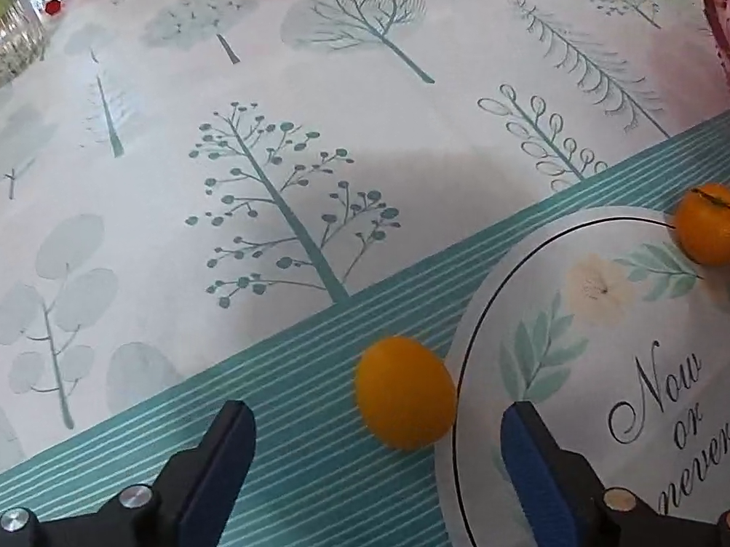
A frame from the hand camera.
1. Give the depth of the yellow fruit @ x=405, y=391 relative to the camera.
The camera is 13.2 cm from the yellow fruit @ x=405, y=391.
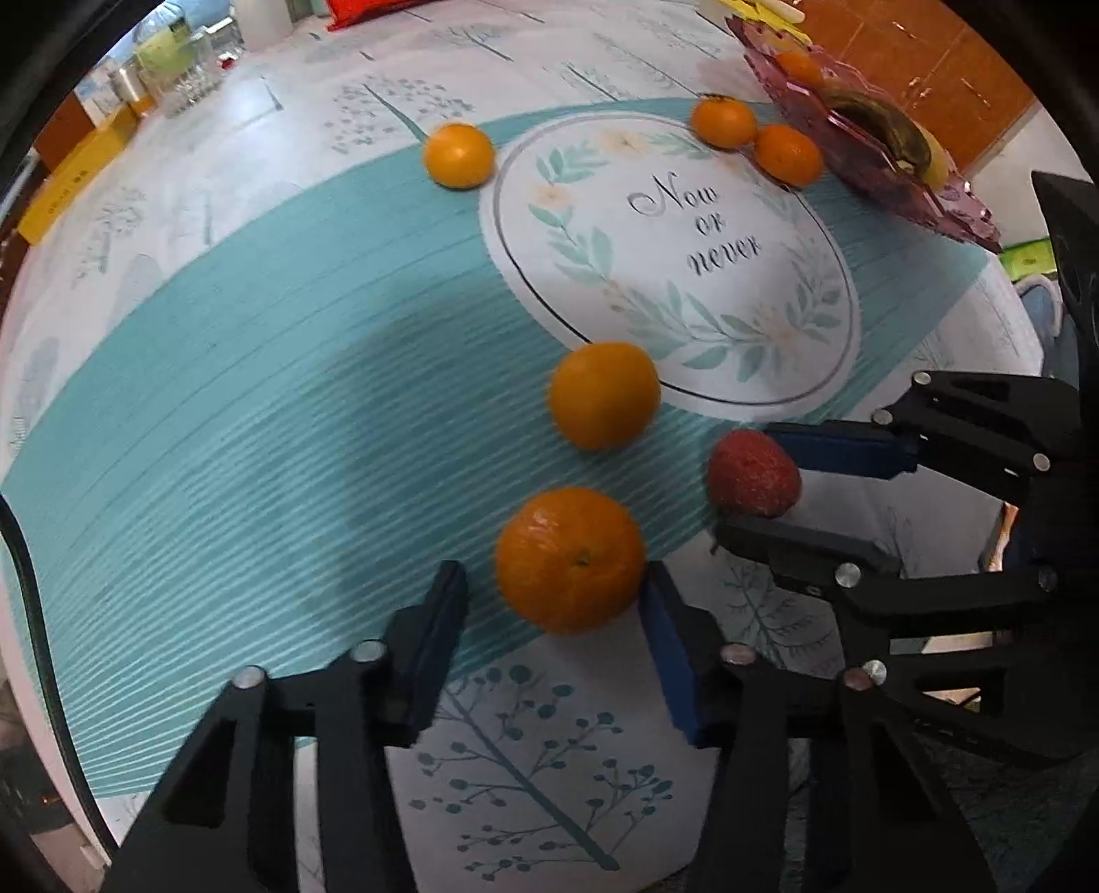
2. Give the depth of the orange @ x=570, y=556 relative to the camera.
The camera is 9.9 cm from the orange @ x=570, y=556.
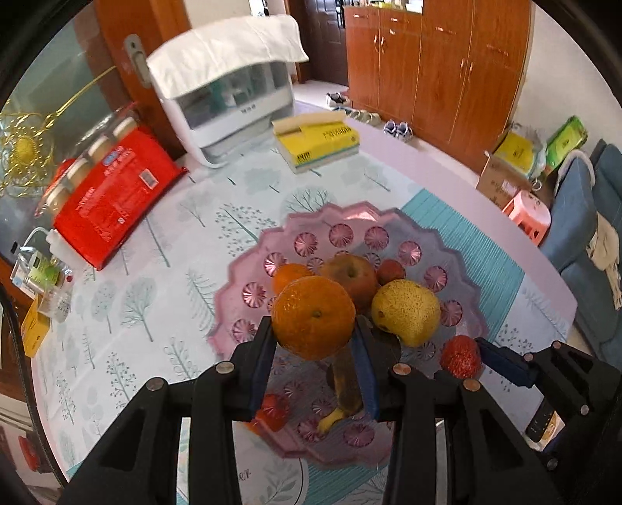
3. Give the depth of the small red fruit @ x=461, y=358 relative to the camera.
The camera is 11.9 cm from the small red fruit @ x=461, y=358.
